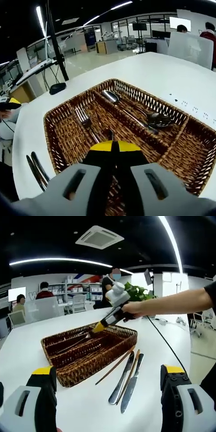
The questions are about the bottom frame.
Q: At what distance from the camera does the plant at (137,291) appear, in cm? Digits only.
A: 70.6
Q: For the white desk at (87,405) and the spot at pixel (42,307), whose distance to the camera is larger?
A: spot at pixel (42,307)
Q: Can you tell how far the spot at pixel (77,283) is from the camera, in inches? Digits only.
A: 167.6
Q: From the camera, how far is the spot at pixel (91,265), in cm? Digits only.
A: 404.4
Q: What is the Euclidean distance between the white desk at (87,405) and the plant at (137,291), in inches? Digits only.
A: 29.9
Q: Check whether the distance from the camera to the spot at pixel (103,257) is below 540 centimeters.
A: yes
